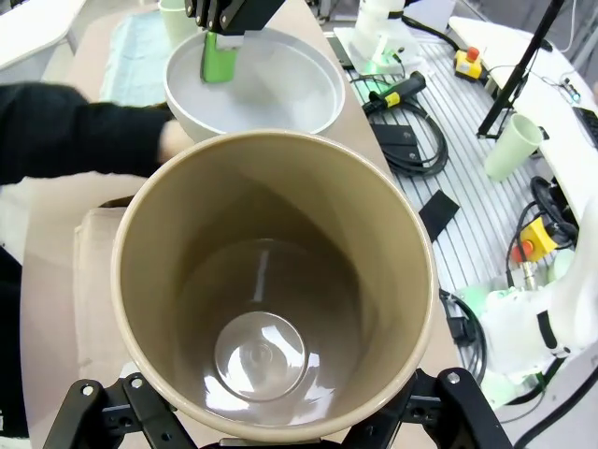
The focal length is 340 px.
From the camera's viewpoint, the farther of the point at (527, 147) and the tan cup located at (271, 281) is the point at (527, 147).
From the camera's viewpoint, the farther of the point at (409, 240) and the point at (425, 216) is the point at (425, 216).
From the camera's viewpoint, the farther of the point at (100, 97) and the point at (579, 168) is the point at (579, 168).
